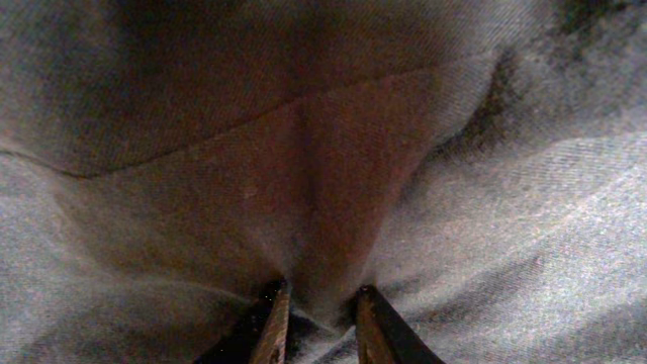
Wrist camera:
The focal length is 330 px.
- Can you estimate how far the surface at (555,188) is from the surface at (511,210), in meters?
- ~0.011 m
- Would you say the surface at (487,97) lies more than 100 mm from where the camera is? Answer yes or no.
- no
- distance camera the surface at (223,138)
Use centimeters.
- ~7.7 cm
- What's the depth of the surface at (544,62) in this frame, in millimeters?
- ~69 mm
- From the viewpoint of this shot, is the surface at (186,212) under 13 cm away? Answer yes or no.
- yes
